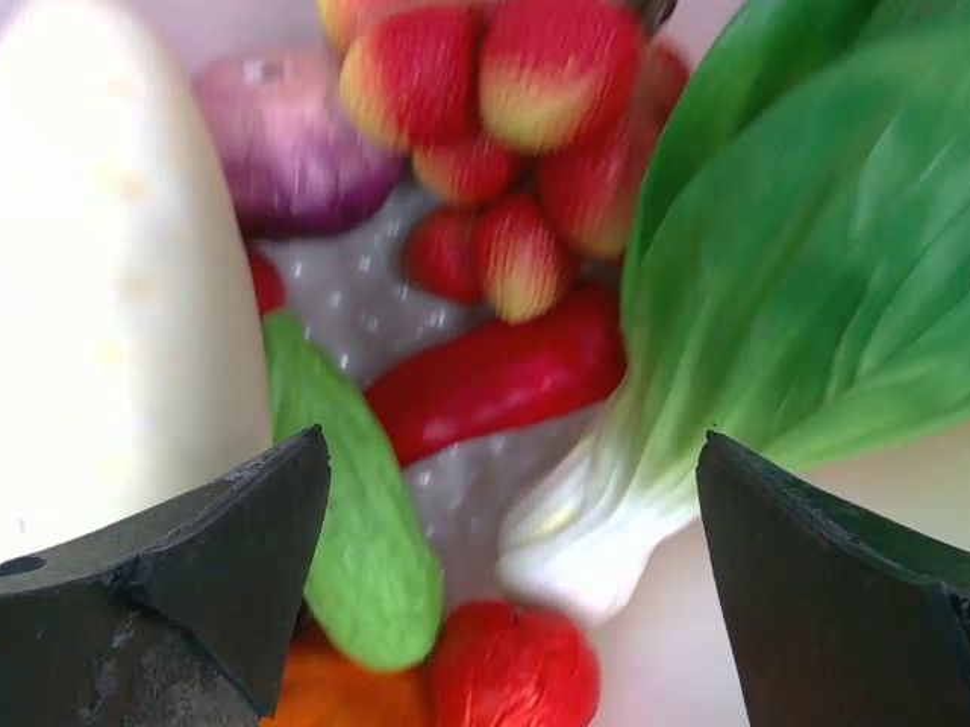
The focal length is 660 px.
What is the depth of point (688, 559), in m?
0.23
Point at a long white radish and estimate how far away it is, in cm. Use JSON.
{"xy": [78, 288], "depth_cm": 12.9}
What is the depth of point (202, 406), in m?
0.14
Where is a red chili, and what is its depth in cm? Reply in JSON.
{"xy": [502, 371], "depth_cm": 22.1}
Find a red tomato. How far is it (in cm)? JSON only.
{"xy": [517, 667], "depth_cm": 20.3}
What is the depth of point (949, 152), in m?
0.11
